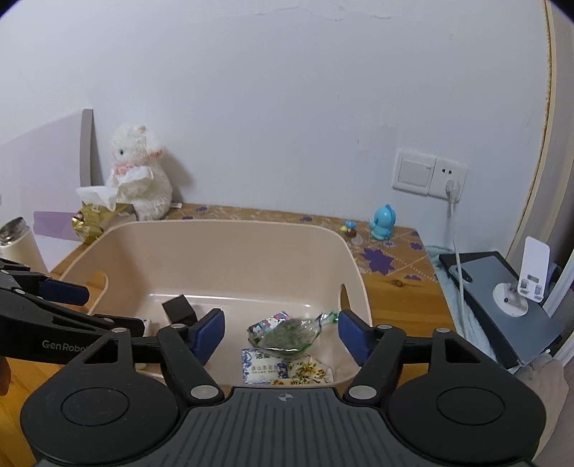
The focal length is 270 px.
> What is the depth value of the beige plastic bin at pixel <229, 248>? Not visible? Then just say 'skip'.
About 32.4 cm
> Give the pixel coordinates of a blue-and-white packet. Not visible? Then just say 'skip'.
<263, 365>
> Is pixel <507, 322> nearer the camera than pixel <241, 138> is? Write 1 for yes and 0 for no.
1
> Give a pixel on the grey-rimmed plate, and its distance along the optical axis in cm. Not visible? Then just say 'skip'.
skip
